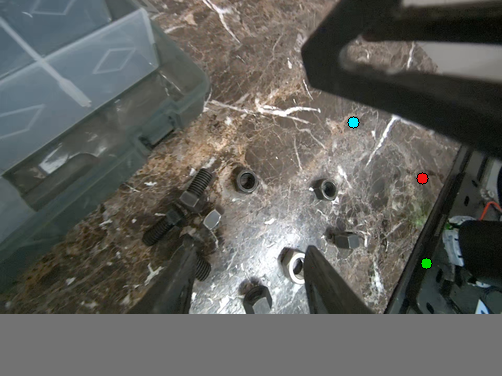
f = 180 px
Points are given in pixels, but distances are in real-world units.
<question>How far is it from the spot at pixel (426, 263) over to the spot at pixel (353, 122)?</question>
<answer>About 6.6 inches.</answer>
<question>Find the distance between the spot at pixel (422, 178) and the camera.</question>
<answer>9.3 inches from the camera.</answer>
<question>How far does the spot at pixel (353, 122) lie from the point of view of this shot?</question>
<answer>Looks like 9.0 inches.</answer>
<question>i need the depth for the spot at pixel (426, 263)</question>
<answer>Estimated at 7.7 inches.</answer>
